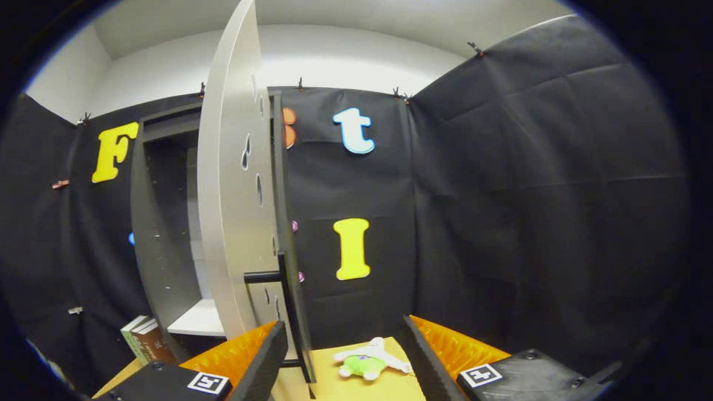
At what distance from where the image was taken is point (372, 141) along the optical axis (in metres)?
1.246

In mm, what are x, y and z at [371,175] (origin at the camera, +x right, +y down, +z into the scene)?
(77, -148, 1212)

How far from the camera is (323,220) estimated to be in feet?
3.600

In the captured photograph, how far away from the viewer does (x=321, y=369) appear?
0.585 metres

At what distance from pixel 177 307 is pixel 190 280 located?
0.136m

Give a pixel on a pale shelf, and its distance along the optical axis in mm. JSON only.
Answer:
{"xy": [198, 319], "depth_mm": 491}

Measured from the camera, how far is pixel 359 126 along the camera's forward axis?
122.0 centimetres

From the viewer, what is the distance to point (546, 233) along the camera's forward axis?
59.9cm

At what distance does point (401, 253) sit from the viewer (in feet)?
3.928

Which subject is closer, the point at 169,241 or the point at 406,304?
the point at 169,241

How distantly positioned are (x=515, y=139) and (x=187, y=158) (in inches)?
45.88

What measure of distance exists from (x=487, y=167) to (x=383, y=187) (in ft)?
1.758

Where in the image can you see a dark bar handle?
(288, 293)

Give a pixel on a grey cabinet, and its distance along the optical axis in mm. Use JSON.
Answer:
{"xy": [160, 227], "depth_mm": 508}

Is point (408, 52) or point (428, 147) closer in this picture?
point (428, 147)

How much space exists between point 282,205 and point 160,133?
423 millimetres

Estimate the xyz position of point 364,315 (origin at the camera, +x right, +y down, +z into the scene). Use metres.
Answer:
(0.046, 0.658, 1.090)

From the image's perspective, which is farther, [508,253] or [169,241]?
[508,253]

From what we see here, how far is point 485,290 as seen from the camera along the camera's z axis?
839 mm

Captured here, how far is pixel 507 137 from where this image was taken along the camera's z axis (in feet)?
2.400
